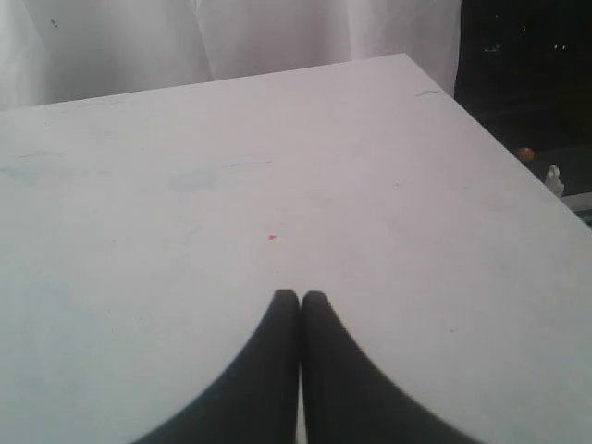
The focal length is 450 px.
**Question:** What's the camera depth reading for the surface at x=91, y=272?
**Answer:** Looks like 34.5 cm.

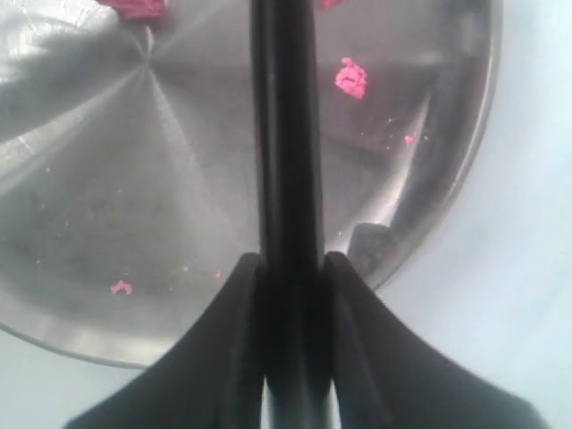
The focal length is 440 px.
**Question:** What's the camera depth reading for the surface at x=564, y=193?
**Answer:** Looks like 17.5 cm.

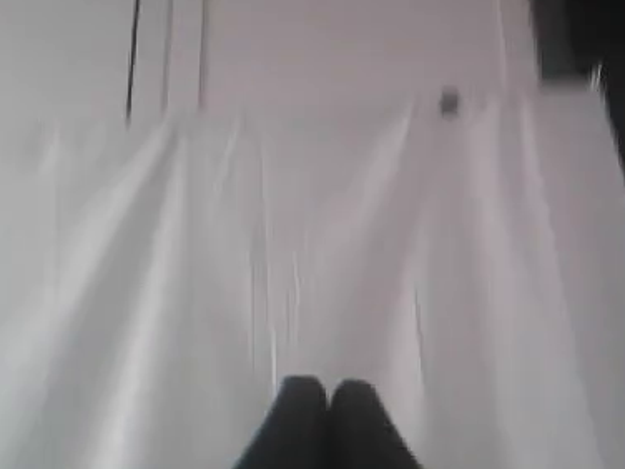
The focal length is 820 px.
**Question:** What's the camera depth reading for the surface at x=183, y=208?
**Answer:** Looks like 53.8 cm.

